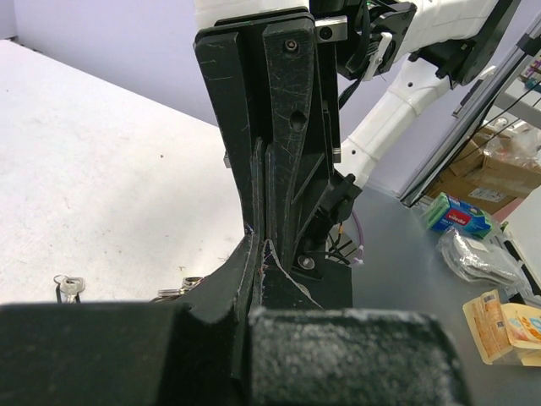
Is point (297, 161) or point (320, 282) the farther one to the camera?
point (320, 282)

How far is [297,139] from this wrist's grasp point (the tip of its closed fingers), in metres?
0.05

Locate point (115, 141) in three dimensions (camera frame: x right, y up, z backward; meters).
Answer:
(-0.287, 0.122, -0.620)

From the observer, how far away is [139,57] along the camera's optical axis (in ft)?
2.54

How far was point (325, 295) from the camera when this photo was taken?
52.6 centimetres

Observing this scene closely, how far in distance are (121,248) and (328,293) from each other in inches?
12.55

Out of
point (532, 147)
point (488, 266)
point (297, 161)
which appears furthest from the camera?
point (532, 147)

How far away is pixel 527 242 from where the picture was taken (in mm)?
2494

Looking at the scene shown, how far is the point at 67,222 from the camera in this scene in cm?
45.6

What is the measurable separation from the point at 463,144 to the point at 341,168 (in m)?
0.41

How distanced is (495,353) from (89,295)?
60.0cm

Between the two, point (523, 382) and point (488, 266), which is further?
point (488, 266)

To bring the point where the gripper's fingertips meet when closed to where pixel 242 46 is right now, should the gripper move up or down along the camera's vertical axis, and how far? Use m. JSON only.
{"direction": "up", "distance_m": 0.093}

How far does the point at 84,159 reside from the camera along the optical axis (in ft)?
1.83

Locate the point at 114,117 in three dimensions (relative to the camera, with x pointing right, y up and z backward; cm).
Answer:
(-31.4, 18.1, -67.2)

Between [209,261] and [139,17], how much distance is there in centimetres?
58.1

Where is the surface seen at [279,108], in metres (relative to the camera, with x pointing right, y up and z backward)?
(0.005, 0.046, -0.158)

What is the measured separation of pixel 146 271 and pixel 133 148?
0.28 m

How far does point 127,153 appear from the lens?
60.7 centimetres

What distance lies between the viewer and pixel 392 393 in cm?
2.9

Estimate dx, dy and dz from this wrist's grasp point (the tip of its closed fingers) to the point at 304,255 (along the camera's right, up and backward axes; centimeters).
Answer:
(6.6, -6.6, -41.5)

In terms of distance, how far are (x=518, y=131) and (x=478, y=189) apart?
0.25 m

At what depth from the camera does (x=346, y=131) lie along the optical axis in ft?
2.62

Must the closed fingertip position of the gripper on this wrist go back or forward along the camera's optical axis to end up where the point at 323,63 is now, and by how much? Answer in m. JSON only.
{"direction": "forward", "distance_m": 0.023}

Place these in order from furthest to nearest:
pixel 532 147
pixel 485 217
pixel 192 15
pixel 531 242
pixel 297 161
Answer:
1. pixel 531 242
2. pixel 532 147
3. pixel 485 217
4. pixel 192 15
5. pixel 297 161

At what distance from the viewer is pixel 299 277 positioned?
53.4cm
